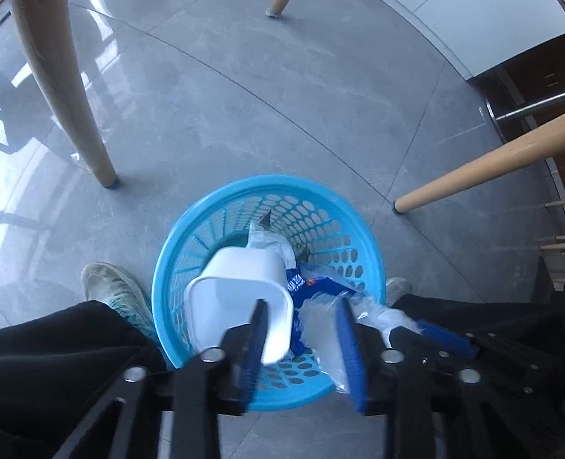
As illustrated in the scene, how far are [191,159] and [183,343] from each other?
1.223 feet

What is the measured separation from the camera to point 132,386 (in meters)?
0.06

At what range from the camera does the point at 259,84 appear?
0.56 m

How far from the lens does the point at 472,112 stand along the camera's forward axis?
83.0 cm

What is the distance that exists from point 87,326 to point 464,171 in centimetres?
62.4

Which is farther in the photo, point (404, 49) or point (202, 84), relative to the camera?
point (404, 49)

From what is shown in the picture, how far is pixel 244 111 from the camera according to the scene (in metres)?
0.55

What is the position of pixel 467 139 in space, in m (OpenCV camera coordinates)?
(0.701, -0.363, 0.787)

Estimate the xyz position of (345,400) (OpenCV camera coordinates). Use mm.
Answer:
(153, 429, 545)

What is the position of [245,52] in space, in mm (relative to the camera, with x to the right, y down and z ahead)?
(-102, -455, 560)

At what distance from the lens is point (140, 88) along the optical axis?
0.48 m

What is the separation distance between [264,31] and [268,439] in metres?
1.06

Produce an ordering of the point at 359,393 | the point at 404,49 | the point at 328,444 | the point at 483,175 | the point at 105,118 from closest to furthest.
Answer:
the point at 359,393, the point at 483,175, the point at 105,118, the point at 328,444, the point at 404,49

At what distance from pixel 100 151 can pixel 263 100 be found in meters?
0.38

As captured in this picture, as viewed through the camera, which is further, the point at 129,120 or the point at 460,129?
the point at 460,129

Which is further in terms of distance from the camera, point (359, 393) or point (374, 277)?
point (374, 277)

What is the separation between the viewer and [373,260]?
31.0 cm

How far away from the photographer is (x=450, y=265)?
2.248 ft

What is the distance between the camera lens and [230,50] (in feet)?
1.80

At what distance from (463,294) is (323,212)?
0.70 m

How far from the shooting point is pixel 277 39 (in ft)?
1.93

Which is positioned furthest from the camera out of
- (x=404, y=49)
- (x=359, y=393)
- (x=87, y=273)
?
(x=404, y=49)

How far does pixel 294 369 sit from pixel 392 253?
0.42m
